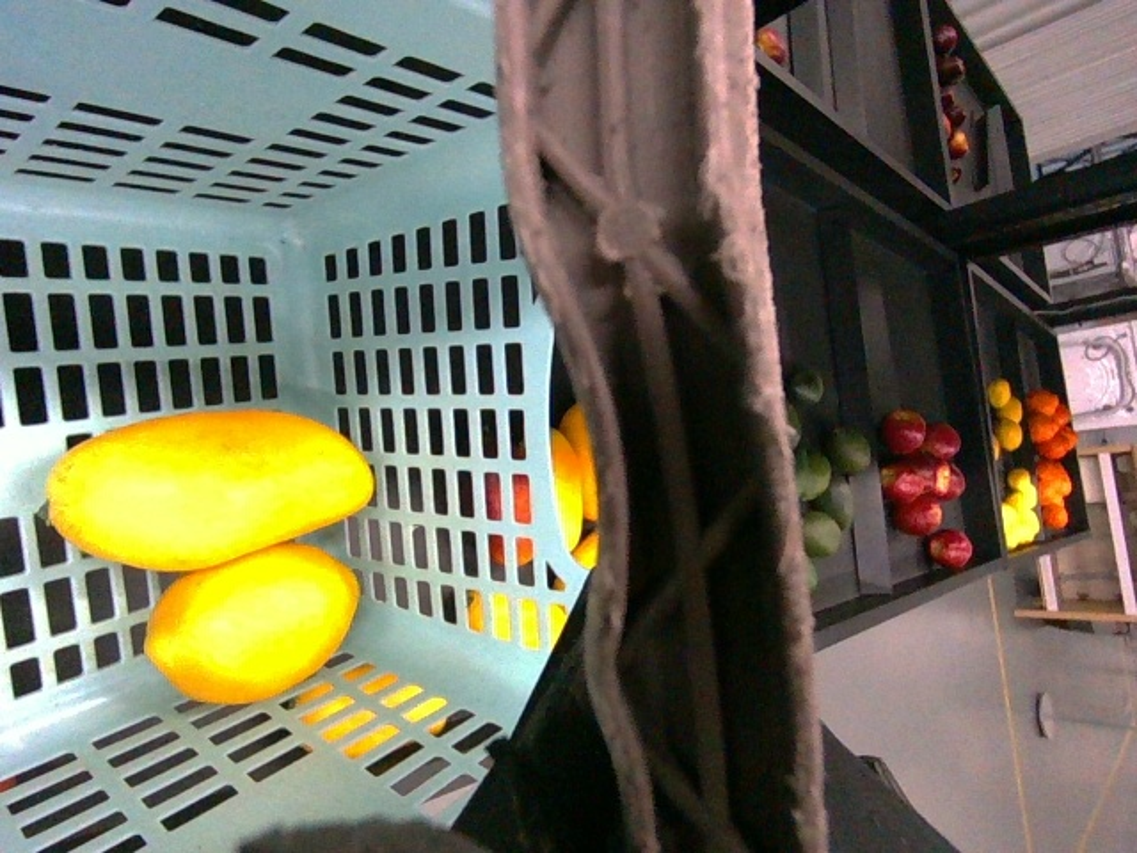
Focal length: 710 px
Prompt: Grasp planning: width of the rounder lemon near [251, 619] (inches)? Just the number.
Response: 2.3

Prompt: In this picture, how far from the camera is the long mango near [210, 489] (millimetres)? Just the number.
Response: 261

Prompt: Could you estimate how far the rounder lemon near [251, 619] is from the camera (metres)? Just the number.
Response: 0.277

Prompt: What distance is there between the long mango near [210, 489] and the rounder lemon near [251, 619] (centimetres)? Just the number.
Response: 5.5

